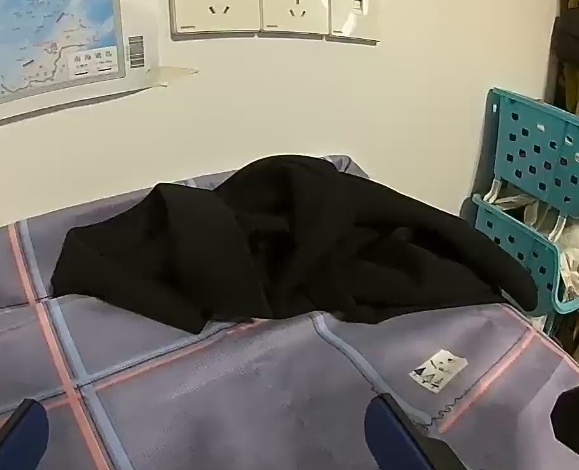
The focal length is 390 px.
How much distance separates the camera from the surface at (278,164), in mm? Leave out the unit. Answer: 337
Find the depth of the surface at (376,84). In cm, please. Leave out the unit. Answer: 51.4
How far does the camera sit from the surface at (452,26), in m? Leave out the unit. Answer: 0.559
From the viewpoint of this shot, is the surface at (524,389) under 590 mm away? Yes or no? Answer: Yes
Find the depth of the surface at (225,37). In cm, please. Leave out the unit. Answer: 36.3
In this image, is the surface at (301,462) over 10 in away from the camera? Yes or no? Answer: No
